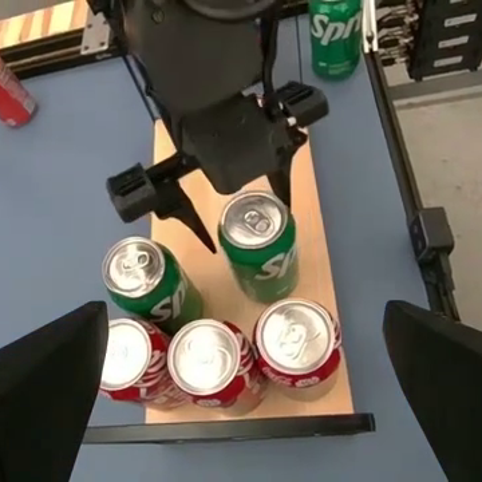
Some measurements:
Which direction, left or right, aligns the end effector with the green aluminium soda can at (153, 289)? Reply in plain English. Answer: It's left for the green aluminium soda can at (153, 289).
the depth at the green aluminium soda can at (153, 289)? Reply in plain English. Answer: 13.4 inches from the camera.
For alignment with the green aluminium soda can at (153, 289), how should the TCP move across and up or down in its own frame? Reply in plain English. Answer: The alignment correction needed for the green aluminium soda can at (153, 289) in the tool frame is 2.1 inches to the left and 3.7 inches down.
